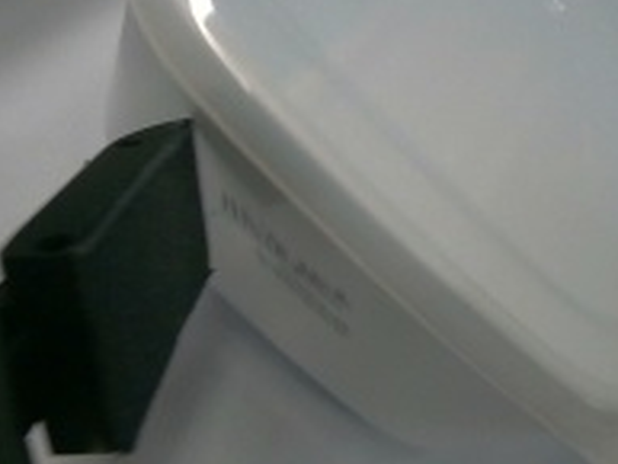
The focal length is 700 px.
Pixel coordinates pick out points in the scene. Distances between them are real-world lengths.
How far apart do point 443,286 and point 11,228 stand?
0.280ft

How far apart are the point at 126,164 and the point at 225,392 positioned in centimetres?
6.2

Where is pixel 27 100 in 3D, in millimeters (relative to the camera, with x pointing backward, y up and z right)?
(-151, 28, -58)

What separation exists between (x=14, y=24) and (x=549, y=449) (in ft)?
0.498

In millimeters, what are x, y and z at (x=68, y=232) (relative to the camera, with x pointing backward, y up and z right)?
(-76, 0, -25)

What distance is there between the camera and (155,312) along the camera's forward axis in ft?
0.297

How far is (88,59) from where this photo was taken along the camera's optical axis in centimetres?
16.0

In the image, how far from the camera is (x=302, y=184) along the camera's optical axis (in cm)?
10.1

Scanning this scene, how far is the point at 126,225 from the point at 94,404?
0.019m

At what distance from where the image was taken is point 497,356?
103mm

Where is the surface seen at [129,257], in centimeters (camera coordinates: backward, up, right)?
(-8.2, -0.3, -2.0)

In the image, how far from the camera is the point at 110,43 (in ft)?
0.535

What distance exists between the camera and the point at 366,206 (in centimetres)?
9.9

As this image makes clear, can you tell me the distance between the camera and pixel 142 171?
0.292 ft

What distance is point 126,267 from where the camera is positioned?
8.1 centimetres

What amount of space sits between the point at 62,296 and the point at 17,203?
76 millimetres

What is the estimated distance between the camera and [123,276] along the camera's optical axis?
0.081 meters
